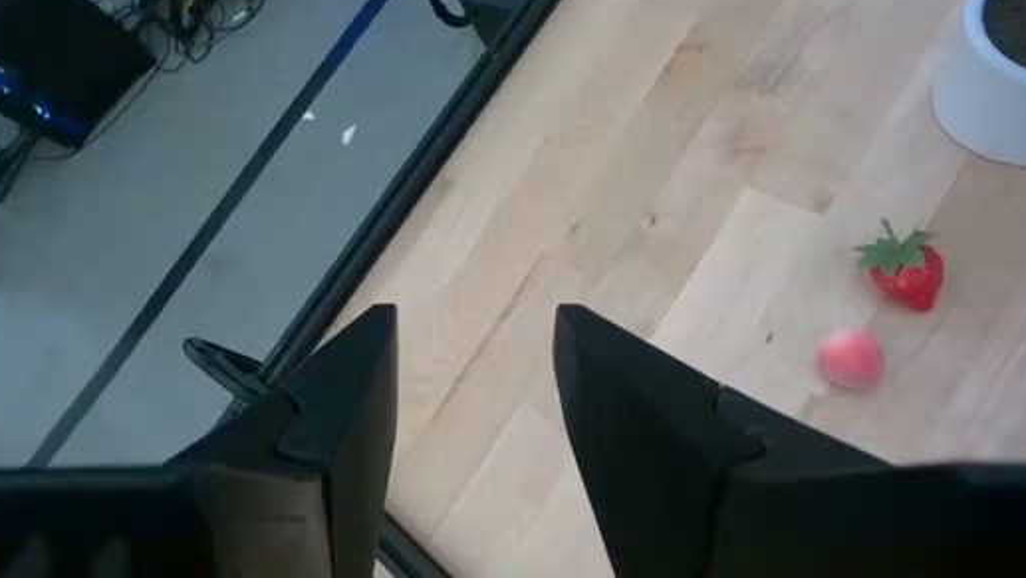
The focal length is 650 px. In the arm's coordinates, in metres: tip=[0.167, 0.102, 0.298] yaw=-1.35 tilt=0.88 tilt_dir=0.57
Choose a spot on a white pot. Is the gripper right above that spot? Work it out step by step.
White pot: at (993, 98)
Spot straight below the gripper: (655, 485)
Gap right in the image ≈ 0.200 m
Gap up in the image ≈ 0.174 m
Image right, in the arm's axes = (cos(yaw), sin(yaw)) = (cos(-1.35), sin(-1.35)) = (0.219, -0.976)
Image up, in the arm's axes = (-sin(yaw), cos(yaw)) = (0.976, 0.219)
Move = gap right * image right + gap up * image up = 0.200 * (0.219, -0.976) + 0.174 * (0.976, 0.219) = (0.214, -0.157) m
New position = tip + move = (0.167, 0.102) + (0.214, -0.157) = (0.381, -0.055) m
Length of the move = sqrt(0.214^2 + (-0.157)^2) = 0.265 m
Lined up (within 0.02 m)? 0.265 >= 0.02, so no
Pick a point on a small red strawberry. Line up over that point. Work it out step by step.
Small red strawberry: at (903, 263)
Spot straight below the gripper: (655, 485)
Gap right in the image ≈ 0.145 m
Gap up in the image ≈ 0.101 m
Image right, in the arm's axes = (cos(yaw), sin(yaw)) = (cos(-1.35), sin(-1.35)) = (0.219, -0.976)
Image up, in the arm's axes = (-sin(yaw), cos(yaw)) = (0.976, 0.219)
Move = gap right * image right + gap up * image up = 0.145 * (0.219, -0.976) + 0.101 * (0.976, 0.219) = (0.130, -0.119) m
New position = tip + move = (0.167, 0.102) + (0.130, -0.119) = (0.297, -0.017) m
Length of the move = sqrt(0.130^2 + (-0.119)^2) = 0.176 m
Lined up already (within 0.02 m)? 0.176 >= 0.02, so no
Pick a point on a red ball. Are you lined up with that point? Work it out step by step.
Red ball: at (850, 356)
Spot straight below the gripper: (655, 485)
Gap right in the image ≈ 0.109 m
Gap up in the image ≈ 0.056 m
Image right, in the arm's axes = (cos(yaw), sin(yaw)) = (cos(-1.35), sin(-1.35)) = (0.219, -0.976)
Image up, in the arm's axes = (-sin(yaw), cos(yaw)) = (0.976, 0.219)
Move = gap right * image right + gap up * image up = 0.109 * (0.219, -0.976) + 0.056 * (0.976, 0.219) = (0.079, -0.094) m
New position = tip + move = (0.167, 0.102) + (0.079, -0.094) = (0.246, 0.008) m
Length of the move = sqrt(0.079^2 + (-0.094)^2) = 0.123 m
Lined up (within 0.02 m)? 0.123 >= 0.02, so no
